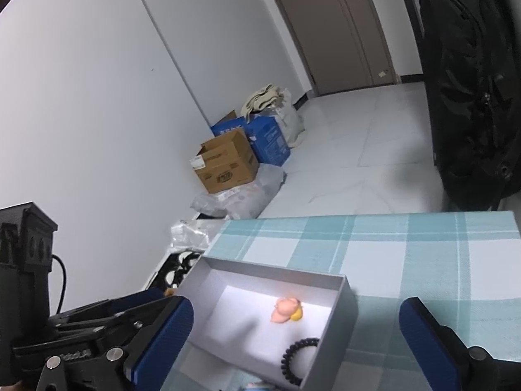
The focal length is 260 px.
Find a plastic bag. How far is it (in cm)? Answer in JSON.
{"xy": [246, 200], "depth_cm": 110.4}
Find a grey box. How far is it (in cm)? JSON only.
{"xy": [232, 297], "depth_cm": 30.3}
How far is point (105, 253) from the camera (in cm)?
81.3
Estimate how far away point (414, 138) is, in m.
1.192
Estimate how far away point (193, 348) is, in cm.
26.2
